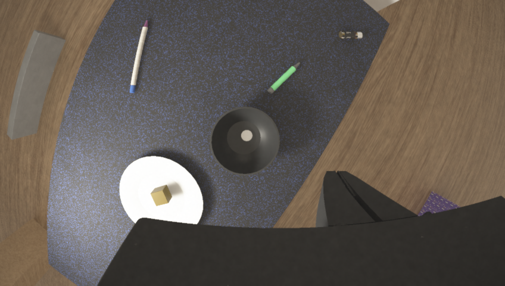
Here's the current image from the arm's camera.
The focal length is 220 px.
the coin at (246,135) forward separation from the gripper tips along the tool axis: 28cm
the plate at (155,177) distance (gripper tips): 38cm
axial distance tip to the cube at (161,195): 22cm
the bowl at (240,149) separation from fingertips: 30cm
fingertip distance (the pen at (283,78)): 30cm
